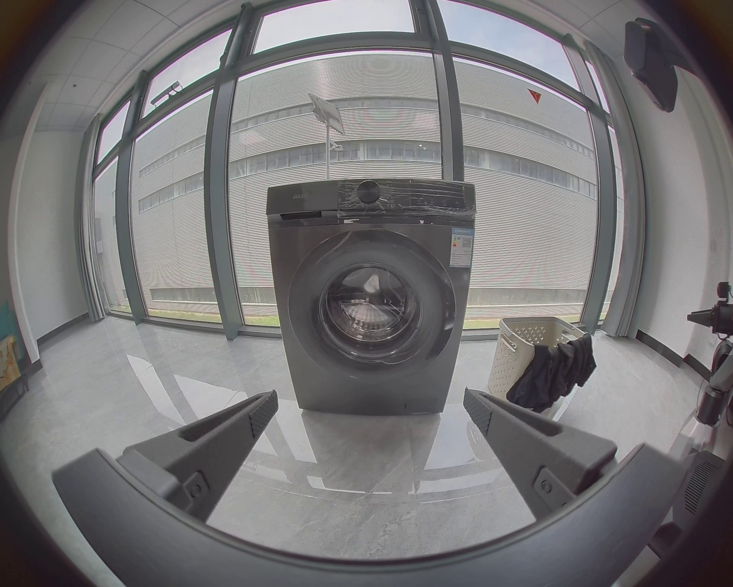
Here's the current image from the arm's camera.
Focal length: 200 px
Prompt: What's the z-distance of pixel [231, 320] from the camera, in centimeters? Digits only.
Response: 125.4

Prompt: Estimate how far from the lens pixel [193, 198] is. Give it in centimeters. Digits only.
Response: 111.2

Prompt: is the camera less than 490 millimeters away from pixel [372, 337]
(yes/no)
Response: No

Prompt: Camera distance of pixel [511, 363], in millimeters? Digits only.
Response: 634

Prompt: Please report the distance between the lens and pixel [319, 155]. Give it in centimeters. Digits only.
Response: 101.9

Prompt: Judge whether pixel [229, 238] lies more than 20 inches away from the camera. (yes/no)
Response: Yes

